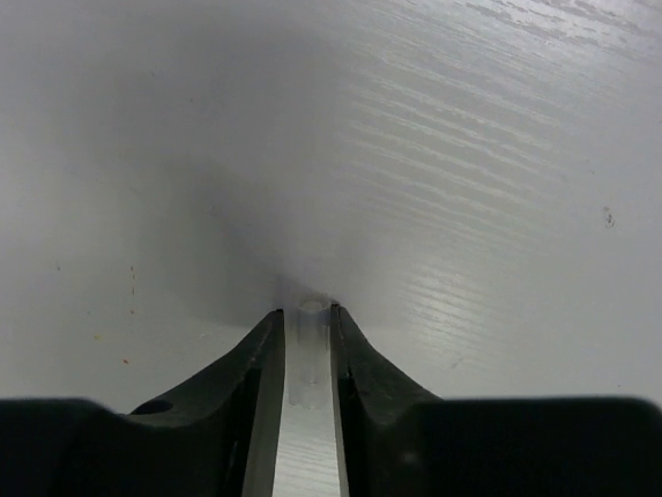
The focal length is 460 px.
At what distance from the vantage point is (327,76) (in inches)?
4.83

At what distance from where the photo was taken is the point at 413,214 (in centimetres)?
13.9

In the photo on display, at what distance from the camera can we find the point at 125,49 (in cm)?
11.8

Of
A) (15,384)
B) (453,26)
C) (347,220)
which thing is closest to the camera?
(453,26)

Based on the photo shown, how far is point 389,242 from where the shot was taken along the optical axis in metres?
0.143

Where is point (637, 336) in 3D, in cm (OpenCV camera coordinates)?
(10.8, 3.1, 16.0)

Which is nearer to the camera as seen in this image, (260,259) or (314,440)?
(260,259)

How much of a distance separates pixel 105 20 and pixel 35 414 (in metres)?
0.113

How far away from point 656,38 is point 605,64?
0.013m

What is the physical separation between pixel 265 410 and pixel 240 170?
2.66 inches

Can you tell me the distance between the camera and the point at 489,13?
0.387 feet

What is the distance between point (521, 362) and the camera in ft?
0.535

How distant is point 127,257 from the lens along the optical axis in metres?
0.141

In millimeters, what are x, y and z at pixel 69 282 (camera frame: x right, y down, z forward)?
(-84, 11, 144)

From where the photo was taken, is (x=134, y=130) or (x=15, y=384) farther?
(x=15, y=384)

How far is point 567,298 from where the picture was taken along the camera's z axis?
6.02 inches

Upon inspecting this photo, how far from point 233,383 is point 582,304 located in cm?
12.5

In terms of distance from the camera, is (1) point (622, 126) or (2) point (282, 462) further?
(2) point (282, 462)

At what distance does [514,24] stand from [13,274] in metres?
0.164

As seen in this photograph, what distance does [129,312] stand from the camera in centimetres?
14.9

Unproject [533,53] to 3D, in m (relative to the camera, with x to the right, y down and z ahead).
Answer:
(0.054, -0.052, 0.122)

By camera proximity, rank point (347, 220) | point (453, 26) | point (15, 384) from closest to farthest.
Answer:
1. point (453, 26)
2. point (347, 220)
3. point (15, 384)

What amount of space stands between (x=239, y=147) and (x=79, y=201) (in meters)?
0.051
